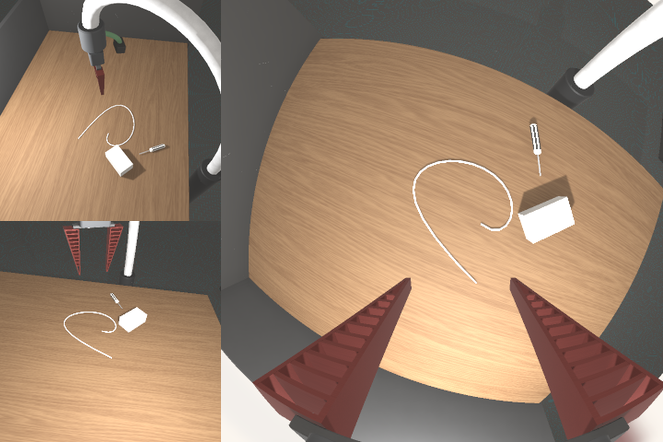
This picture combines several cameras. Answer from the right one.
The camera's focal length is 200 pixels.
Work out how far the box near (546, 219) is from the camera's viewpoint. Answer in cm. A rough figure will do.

approx. 36 cm

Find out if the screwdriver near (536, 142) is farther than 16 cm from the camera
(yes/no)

yes

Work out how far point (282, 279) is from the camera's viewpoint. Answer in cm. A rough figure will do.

approx. 49 cm

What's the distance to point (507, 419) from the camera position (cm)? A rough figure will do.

approx. 40 cm

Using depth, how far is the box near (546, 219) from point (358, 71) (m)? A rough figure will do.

approx. 0.57 m

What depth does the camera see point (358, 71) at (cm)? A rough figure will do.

approx. 39 cm

